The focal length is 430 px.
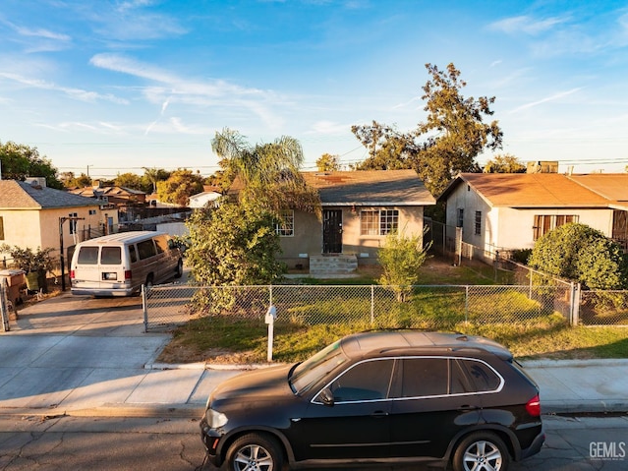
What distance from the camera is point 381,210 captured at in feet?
59.4

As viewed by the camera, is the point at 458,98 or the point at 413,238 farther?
the point at 458,98

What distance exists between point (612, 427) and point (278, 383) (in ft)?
15.7

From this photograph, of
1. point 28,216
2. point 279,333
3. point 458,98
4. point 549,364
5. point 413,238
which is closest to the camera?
point 549,364

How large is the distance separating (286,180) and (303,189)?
72 cm

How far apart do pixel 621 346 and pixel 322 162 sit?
44.8 metres

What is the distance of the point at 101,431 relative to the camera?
19.7ft

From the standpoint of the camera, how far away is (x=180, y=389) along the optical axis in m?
7.13

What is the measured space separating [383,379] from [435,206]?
23.7m

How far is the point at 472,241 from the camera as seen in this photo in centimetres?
2068

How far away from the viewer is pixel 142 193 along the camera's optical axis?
189 ft

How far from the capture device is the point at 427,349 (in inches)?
192

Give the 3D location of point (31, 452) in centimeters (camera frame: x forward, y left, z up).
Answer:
(541, 352, -271)

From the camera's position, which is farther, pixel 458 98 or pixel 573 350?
pixel 458 98

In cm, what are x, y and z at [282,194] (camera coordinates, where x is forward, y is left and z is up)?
(1625, 118, 155)

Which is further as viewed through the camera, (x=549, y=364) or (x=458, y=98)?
(x=458, y=98)

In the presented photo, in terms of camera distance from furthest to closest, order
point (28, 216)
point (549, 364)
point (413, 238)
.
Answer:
point (28, 216) > point (413, 238) > point (549, 364)

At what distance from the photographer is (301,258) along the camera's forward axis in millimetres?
18093

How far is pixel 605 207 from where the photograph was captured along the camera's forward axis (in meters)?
17.8

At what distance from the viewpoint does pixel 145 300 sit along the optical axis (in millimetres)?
9636

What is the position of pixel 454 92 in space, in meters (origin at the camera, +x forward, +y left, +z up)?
(33.48, -10.85, 11.00)

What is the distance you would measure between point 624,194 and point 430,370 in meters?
17.7

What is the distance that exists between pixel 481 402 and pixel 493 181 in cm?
1796
